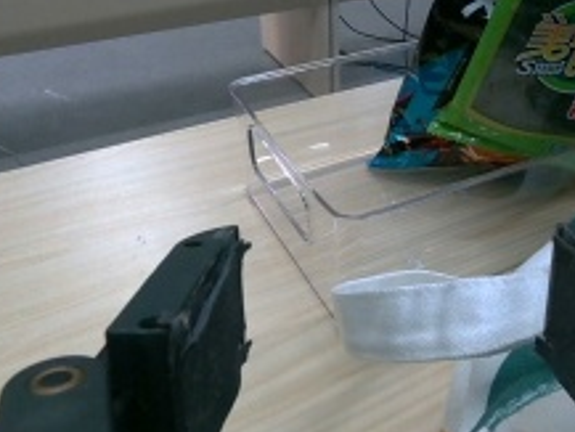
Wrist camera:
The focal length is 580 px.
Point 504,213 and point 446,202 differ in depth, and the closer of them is point 446,202.
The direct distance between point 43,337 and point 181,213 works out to 114 mm.
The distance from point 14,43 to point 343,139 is 1253 mm.
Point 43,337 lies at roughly 306 mm from the camera.
